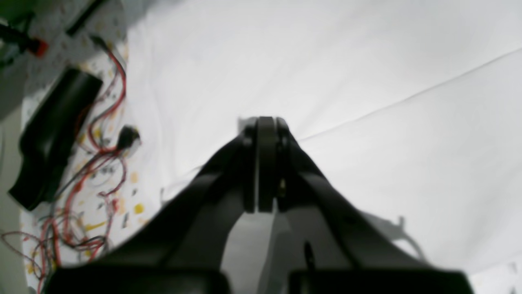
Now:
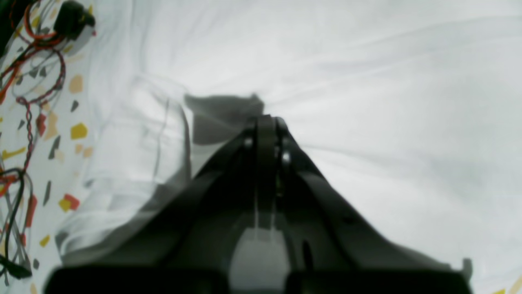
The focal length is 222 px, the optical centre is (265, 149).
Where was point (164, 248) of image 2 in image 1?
on the gripper
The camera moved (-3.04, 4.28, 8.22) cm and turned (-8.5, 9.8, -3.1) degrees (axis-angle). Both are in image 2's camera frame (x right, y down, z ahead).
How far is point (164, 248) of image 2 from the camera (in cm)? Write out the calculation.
Same point in image 1: it moves with the camera, so can't triangulate
Depth ≈ 5.3 cm
